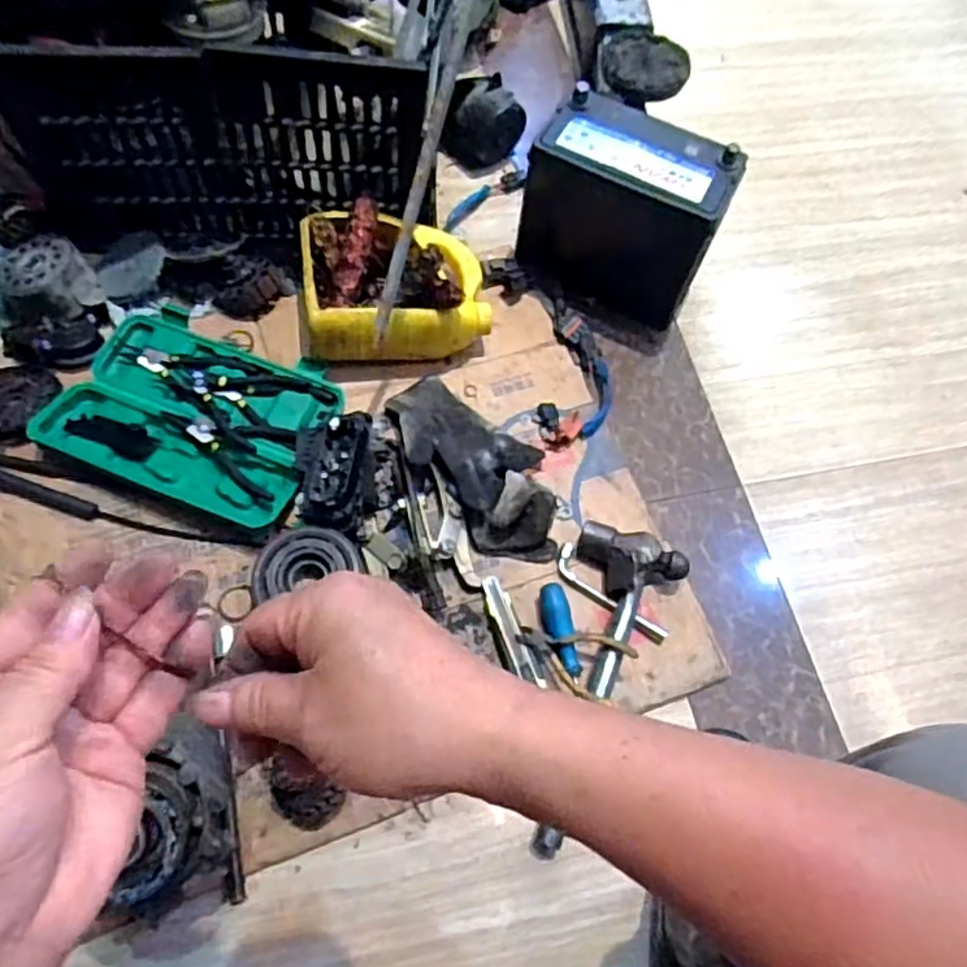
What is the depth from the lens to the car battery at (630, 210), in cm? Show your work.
Edges: (530, 150), (718, 231)
Physical span parallel to the image plane ≈ 25.9 cm
Span in pixels = √((718 - 530)² + (231 - 150)²) = 205 px
Focal length ≈ 750 px
Depth = focal length · physical span / span in pixels = 750 · 25.9 / 205 = 94.8 cm
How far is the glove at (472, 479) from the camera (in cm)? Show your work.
Edges: (415, 383), (553, 556)
Physical span parallel to the image plane ≈ 25.1 cm
Span in pixels = √((553 - 415)² + (556 - 383)²) = 221 px
Depth = focal length · physical span / span in pixels = 750 · 25.1 / 221 = 85.2 cm
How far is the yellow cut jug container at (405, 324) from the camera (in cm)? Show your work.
Edges: (302, 303), (490, 305)
Physical span parallel to the image plane ≈ 22.9 cm
Span in pixels = √((490 - 302)² + (305 - 303)²) = 188 px
Depth = focal length · physical span / span in pixels = 750 · 22.9 / 188 = 91.4 cm
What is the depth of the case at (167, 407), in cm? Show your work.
Edges: (61, 393), (294, 497)
Physical span parallel to the image plane ≈ 29.3 cm
Span in pixels = √((294 - 61)² + (497 - 393)²) = 255 px
Depth = focal length · physical span / span in pixels = 750 · 29.3 / 255 = 86.2 cm
